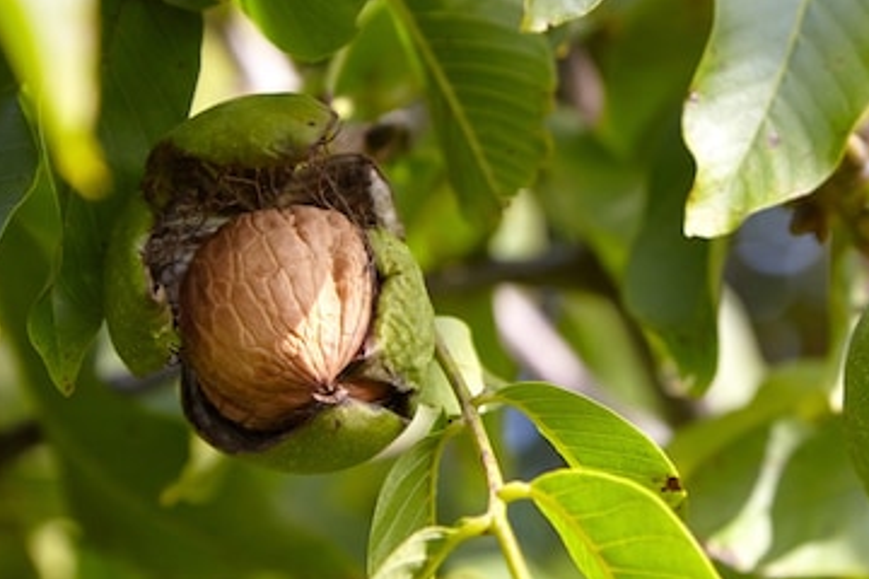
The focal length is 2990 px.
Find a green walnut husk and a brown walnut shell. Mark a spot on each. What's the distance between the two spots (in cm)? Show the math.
Green walnut husk: at (199, 211), depth ≈ 43.7 cm
Brown walnut shell: at (276, 314), depth ≈ 42.2 cm
Gap in the image plane ≈ 2.0 cm
Depth gap = 43.7 − 42.2 = 1.5 cm
Total distance = √(gap in the image plane² + depth gap²) = √(2.0² + 1.5²) = 2.5 cm
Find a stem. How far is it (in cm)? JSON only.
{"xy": [505, 531], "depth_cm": 40.5}
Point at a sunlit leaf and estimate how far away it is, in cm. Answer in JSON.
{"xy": [124, 136], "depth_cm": 45.4}
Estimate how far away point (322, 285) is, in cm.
42.7
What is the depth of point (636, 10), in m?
0.605
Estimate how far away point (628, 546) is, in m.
0.408
